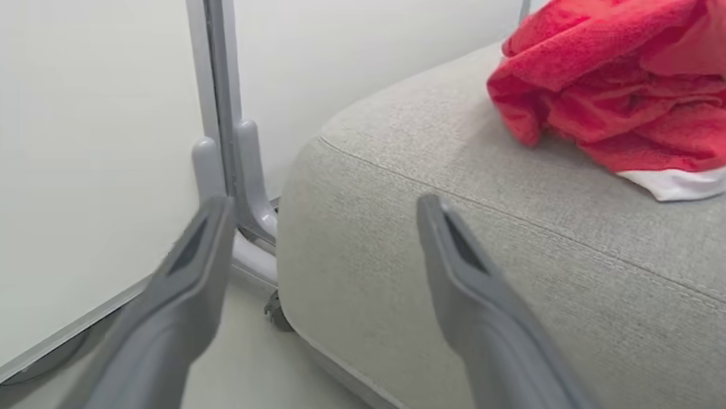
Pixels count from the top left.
Q1. If I'm looking through this camera, how far away is the clothing located at (x=645, y=62)? (in m)
If it isn't there, say "missing".
A1. 0.292

Q2. Report the point-to-point distance between the spot at pixel (x=139, y=331) and the metal post located at (x=215, y=28). (in m)
If it isn't there, say "missing".
A2. 0.619

Q3. I need to know if the spot at pixel (x=519, y=245) is closer than 0.2 meters to the camera.
A3. no

